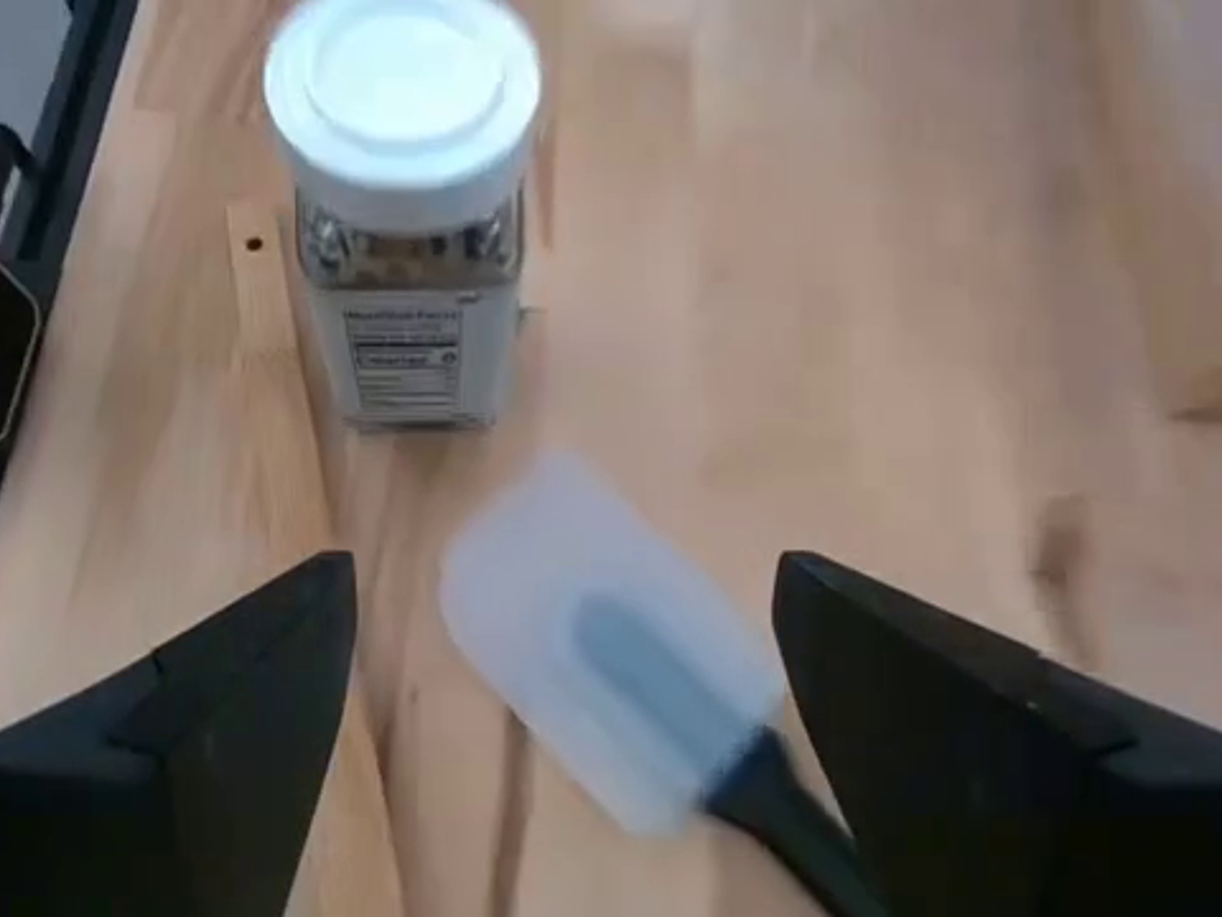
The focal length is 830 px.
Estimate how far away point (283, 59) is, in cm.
12.9
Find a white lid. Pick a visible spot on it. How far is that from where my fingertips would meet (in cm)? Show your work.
Where the fingertips would meet: pixel (578, 599), depth ≈ 10.9 cm
White lid: pixel (400, 77), depth ≈ 12.8 cm
Forward = object depth - fingertip depth = 12.8 - 10.9 = 1.9 cm
Right of the fingertips ≈ -2.6 cm
Down from the fingertips ≈ -7.7 cm
Total distance = √(forward² + right² + down²) = √(1.9² + (-2.6)² + (-7.7)²) = 8.3 cm
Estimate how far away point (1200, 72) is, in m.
0.283
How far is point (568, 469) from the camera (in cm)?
22.1
